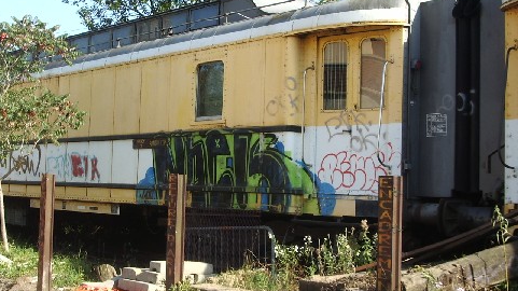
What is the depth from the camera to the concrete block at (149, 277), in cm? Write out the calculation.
Edge pixels: (137, 275), (165, 280)
Real size across the line of sight ≈ 31.2 cm
Size in pixels = √((165 − 137)² + (280 − 275)²) = 28 px
Focal length ≈ 750 px
Distance = focal length × real size / size in pixels = 750 × 31.2 / 28 = 835.7 cm
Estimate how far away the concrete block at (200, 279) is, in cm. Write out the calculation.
Edge pixels: (183, 279), (212, 280)
Real size across the line of sight ≈ 29.0 cm
Size in pixels = √((212 − 183)² + (280 − 279)²) = 29 px
Distance = focal length × real size / size in pixels = 750 × 29.0 / 29 = 750.0 cm
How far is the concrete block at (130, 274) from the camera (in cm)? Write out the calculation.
Edge pixels: (121, 270), (141, 272)
Real size across the line of sight ≈ 23.5 cm
Size in pixels = √((141 − 121)² + (272 − 270)²) = 20 px
Distance = focal length × real size / size in pixels = 750 × 23.5 / 20 = 881.2 cm
